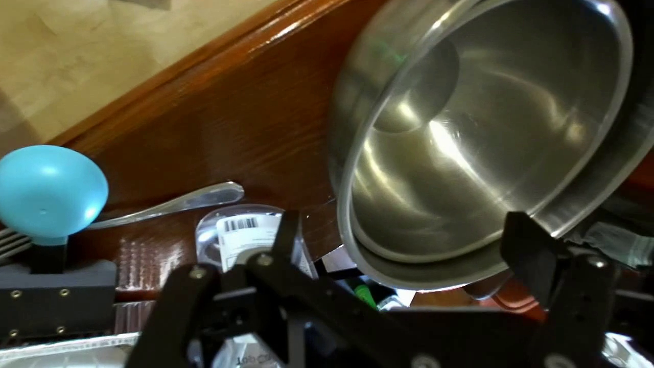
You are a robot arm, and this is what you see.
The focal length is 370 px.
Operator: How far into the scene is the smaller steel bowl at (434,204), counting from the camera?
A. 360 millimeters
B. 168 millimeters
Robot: A
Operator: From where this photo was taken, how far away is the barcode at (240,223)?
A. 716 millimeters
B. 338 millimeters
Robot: B
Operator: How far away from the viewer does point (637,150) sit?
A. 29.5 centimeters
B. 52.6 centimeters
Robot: A
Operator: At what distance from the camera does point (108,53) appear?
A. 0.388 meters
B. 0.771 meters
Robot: A
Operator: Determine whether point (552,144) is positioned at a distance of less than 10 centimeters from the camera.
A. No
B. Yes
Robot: A
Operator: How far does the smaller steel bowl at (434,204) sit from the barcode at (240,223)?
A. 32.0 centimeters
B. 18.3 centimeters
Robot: B
